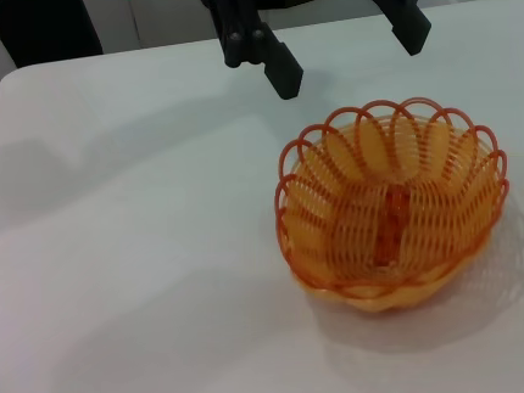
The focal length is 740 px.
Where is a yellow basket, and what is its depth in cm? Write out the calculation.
Position in the image: (451, 246)
Opposite edges: (275, 212), (504, 197)
Apparent span = sqrt((504 - 275)^2 + (212 - 197)^2) = 229 px
Physical span: about 13.7 cm
Depth = focal length * physical span / apparent span = 740 * 13.7 / 229 = 44.3 cm
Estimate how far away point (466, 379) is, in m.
0.383
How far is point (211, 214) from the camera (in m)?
0.511
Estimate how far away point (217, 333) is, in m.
0.416
